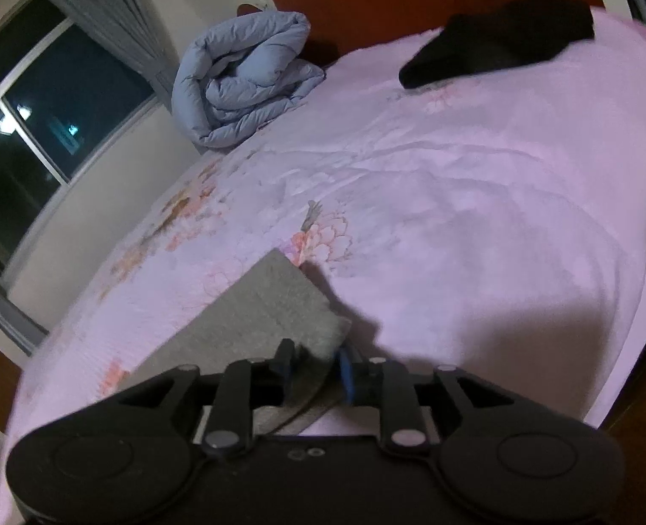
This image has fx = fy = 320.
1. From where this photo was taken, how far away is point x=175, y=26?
136.9 cm
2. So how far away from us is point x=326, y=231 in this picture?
27.1 cm
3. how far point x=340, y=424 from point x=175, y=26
215.1 cm
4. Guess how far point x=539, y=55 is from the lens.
26.3 cm
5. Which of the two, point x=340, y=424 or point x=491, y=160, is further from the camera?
point x=491, y=160
